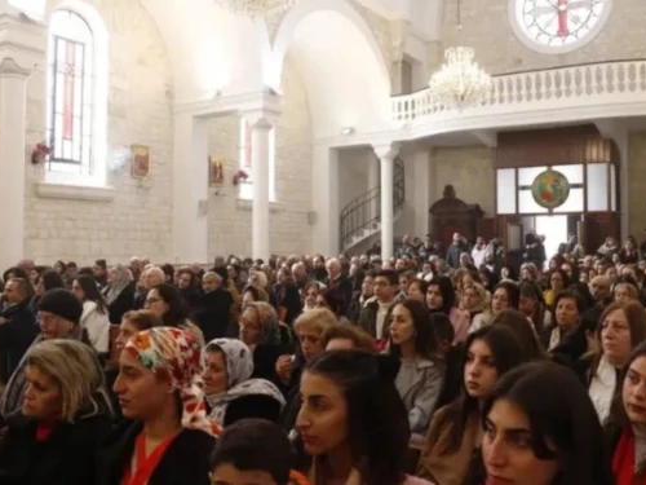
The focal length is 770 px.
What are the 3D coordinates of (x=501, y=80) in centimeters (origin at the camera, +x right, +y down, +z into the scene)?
(393, -355, 1675)

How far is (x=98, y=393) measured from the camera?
301 cm

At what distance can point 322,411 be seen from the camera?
7.28 ft

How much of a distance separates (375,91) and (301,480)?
59.6 feet

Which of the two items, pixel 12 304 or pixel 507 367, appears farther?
pixel 12 304

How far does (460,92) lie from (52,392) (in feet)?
45.0

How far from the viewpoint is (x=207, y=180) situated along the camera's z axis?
1754 cm

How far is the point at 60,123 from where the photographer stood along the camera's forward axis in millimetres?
15124

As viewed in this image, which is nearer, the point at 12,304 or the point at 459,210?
the point at 12,304

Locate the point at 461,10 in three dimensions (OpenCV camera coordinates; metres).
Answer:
(3.95, -6.58, 21.72)

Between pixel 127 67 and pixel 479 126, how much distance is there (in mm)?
7713

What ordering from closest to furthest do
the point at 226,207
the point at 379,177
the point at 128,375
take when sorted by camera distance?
the point at 128,375, the point at 226,207, the point at 379,177

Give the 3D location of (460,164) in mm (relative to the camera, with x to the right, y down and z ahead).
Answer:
(3880, -2186, 21517)

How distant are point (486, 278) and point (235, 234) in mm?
10232

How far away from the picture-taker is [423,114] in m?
18.4

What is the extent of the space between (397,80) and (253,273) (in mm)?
12192

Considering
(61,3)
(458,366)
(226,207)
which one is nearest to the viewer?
(458,366)

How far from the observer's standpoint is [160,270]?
325 inches

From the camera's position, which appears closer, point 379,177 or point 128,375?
point 128,375

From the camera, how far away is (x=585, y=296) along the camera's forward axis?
245 inches

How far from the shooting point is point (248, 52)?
623 inches

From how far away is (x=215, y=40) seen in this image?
640 inches

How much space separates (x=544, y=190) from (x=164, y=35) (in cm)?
939
